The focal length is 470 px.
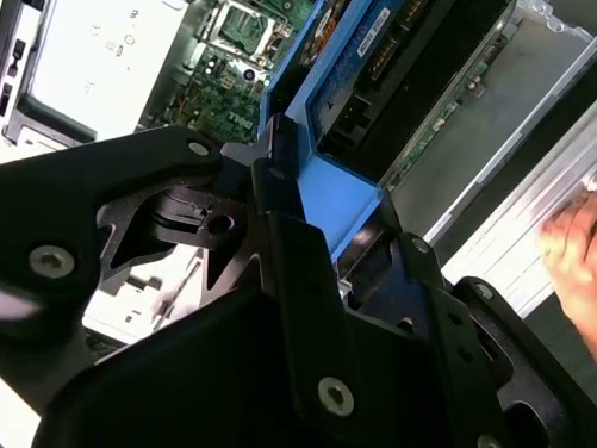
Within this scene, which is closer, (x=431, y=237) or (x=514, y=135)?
(x=514, y=135)

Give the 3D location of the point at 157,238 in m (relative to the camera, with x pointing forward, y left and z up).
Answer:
(0.105, 0.031, -0.003)

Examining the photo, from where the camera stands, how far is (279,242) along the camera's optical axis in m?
0.090

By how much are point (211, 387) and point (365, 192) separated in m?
0.086

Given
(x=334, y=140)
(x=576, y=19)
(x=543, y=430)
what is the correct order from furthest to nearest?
1. (x=576, y=19)
2. (x=334, y=140)
3. (x=543, y=430)

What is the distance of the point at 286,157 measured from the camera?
0.130m

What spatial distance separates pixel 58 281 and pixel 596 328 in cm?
68.5

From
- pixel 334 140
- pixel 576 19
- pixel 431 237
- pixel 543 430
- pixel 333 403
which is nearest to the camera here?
pixel 333 403

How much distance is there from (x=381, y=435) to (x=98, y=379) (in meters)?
0.042

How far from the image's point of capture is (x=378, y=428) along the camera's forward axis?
0.073m

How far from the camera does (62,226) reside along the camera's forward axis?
0.072m

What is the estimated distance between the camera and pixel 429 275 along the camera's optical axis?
118 mm

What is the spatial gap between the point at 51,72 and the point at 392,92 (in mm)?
276

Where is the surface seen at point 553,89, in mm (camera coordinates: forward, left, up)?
(307, -169, 89)

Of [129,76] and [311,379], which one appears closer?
[311,379]

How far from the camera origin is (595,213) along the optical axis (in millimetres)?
503

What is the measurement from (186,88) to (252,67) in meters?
0.070

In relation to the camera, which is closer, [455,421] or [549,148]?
[455,421]

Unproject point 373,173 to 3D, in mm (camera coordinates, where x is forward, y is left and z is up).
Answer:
(144, -23, 16)

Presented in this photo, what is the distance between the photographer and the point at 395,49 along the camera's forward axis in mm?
130

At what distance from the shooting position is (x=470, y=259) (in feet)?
1.932

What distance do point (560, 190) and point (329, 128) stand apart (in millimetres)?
490

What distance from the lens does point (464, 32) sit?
4.91 inches
